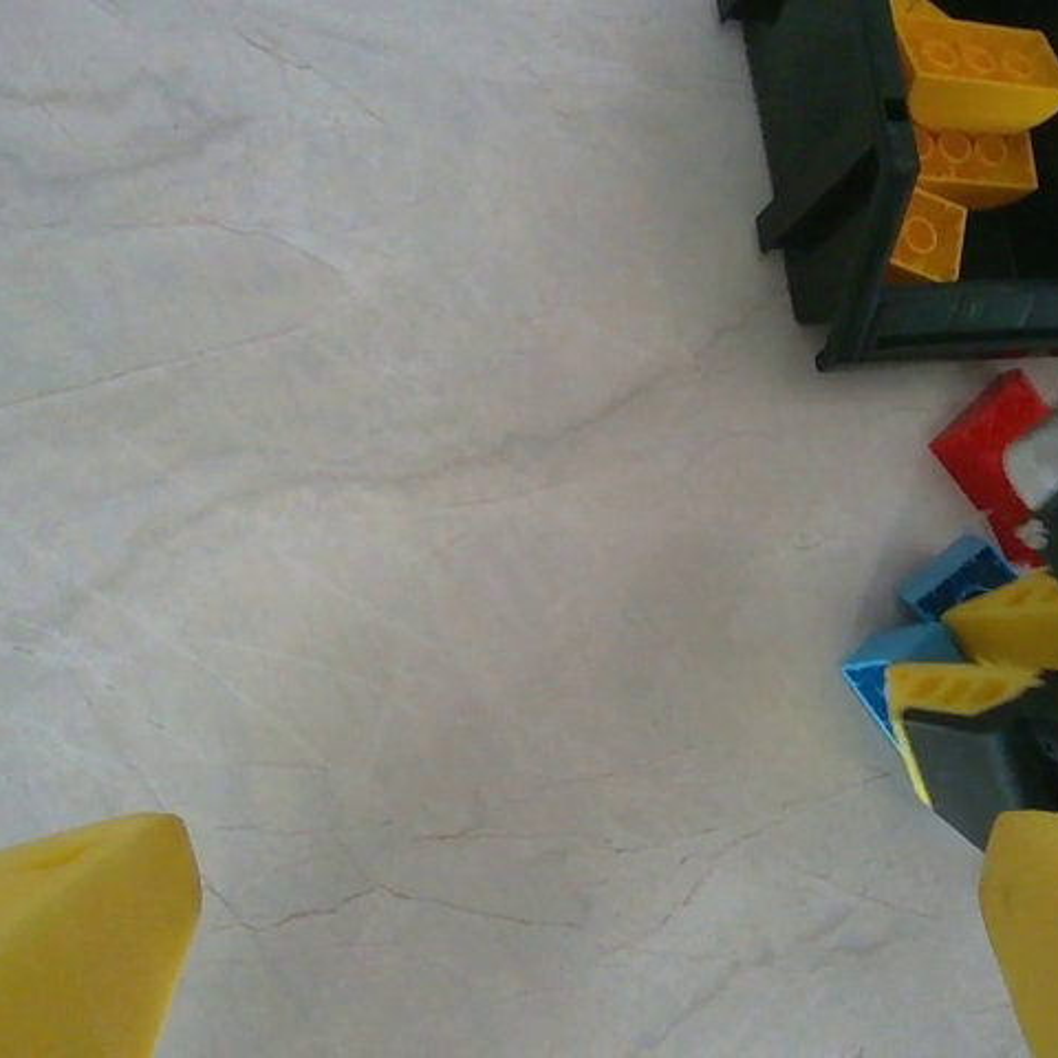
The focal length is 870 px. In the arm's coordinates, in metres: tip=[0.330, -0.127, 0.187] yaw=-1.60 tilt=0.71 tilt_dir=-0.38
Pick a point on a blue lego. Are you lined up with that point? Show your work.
Blue lego: at (970, 571)
Where the gripper would land if lowered straight down: (420, 766)
Offset right in the image: about 0.177 m
Offset up in the image: about 0.060 m
Image right, in the arm's axes = (cos(yaw), sin(yaw)) = (cos(-1.60), sin(-1.60)) = (-0.029, -1.000)
Image up, in the arm's axes = (-sin(yaw), cos(yaw)) = (1.000, -0.029)
Move = offset right * image right + offset up * image up = 0.177 * (-0.029, -1.000) + 0.060 * (1.000, -0.029) = (0.055, -0.179) m
Goal = tip + move = (0.330, -0.127) + (0.055, -0.179) = (0.385, -0.306) m
Distance to move = sqrt(0.055^2 + (-0.179)^2) = 0.187 m
Lined up (within 0.02 m)? 0.187 >= 0.02, so no
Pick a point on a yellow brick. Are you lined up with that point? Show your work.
Yellow brick: at (979, 78)
Where the gripper would land if lowered straight down: (420, 766)
Offset right in the image: about 0.174 m
Offset up in the image: about 0.225 m
Image right, in the arm's axes = (cos(yaw), sin(yaw)) = (cos(-1.60), sin(-1.60)) = (-0.029, -1.000)
Image up, in the arm's axes = (-sin(yaw), cos(yaw)) = (1.000, -0.029)
Move = offset right * image right + offset up * image up = 0.174 * (-0.029, -1.000) + 0.225 * (1.000, -0.029) = (0.220, -0.181) m
Goal = tip + move = (0.330, -0.127) + (0.220, -0.181) = (0.550, -0.308) m
Distance to move = sqrt(0.220^2 + (-0.181)^2) = 0.285 m
Lined up (within 0.02 m)? 0.285 >= 0.02, so no
